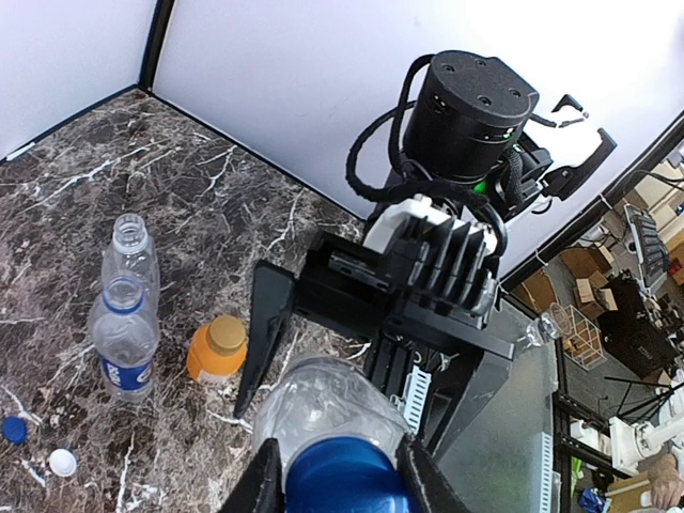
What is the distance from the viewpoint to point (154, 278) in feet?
1.07

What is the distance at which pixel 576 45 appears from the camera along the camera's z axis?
0.47 metres

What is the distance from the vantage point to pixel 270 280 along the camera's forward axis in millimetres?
173

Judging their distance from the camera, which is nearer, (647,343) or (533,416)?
(533,416)

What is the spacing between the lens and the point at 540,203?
44.8 cm

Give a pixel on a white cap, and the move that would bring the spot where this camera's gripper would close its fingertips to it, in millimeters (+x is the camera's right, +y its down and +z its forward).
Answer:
(62, 461), offset (-295, 165, 186)

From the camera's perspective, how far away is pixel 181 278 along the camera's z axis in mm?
501

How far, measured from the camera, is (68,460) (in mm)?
284

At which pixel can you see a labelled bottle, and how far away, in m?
(123, 346), 0.256 m

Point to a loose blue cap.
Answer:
(13,429)

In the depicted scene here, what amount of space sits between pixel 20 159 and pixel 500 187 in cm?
70.5

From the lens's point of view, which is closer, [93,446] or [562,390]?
[93,446]

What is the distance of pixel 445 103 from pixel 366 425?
145 millimetres

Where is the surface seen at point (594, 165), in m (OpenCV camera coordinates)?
(0.323, -0.115, 0.365)

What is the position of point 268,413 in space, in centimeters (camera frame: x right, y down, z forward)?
(-2.2, 5.4, 11.8)

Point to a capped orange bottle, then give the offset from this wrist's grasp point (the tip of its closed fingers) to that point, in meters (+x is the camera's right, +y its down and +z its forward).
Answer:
(218,353), offset (-0.121, 0.044, 0.267)

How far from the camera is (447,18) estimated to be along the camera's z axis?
20.50 inches

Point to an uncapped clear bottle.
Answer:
(131, 252)

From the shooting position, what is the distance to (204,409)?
1.341ft

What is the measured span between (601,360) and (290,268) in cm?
289.4

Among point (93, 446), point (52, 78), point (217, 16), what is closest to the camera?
point (93, 446)
